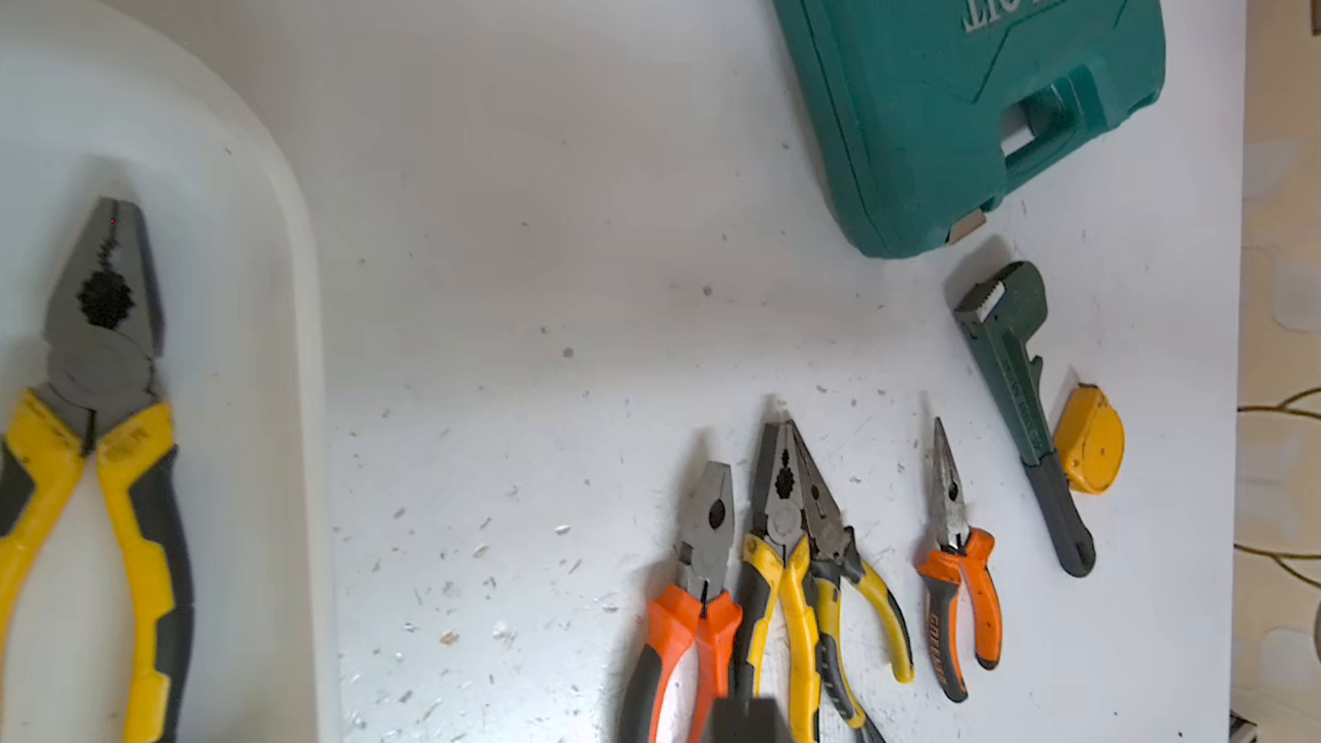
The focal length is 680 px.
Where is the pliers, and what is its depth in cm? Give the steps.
Position in the image: (693, 614)
Edge pixels: (647, 617), (731, 642)
Apparent span = √((731 − 647)² + (642 − 617)²) = 88 px
Real span ≈ 4.0 cm
Depth = focal length × real span / apparent span = 680 × 4.0 / 88 = 30.9 cm
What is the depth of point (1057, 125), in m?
0.40
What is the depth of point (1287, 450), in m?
0.67
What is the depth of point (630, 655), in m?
0.31
